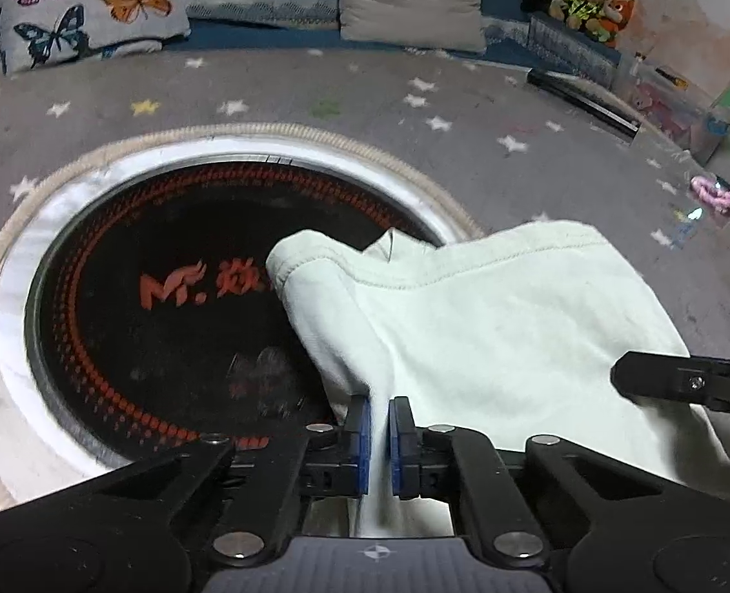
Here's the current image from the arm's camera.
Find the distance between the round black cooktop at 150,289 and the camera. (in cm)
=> about 22.5 centimetres
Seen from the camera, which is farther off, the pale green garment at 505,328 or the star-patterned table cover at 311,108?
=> the star-patterned table cover
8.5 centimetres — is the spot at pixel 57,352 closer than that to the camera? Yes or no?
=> no
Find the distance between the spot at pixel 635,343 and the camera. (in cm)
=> about 17.7 centimetres
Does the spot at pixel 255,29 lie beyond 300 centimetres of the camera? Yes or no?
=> no
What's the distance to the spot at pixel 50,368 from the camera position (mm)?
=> about 181 millimetres
